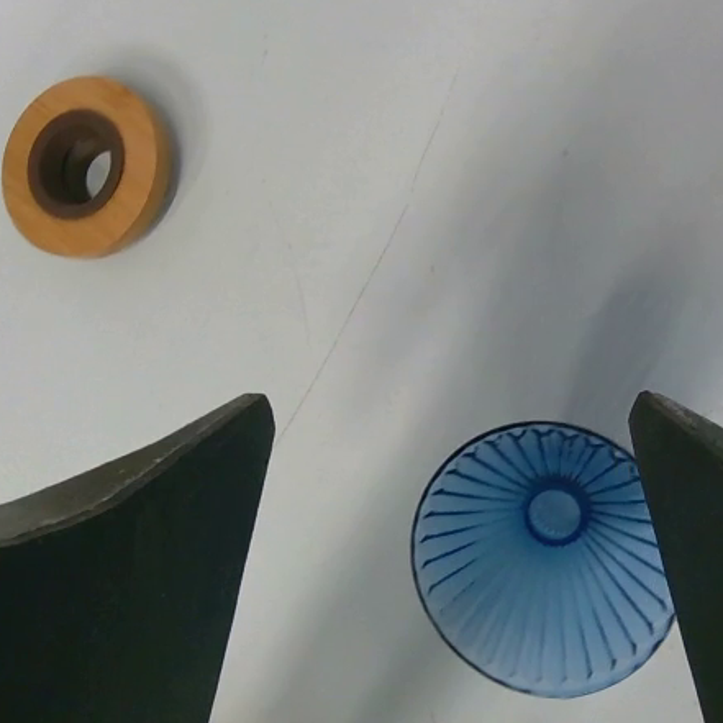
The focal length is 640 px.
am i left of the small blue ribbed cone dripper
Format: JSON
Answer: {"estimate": true}
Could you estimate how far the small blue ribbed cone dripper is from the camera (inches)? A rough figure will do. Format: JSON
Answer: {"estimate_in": 10}
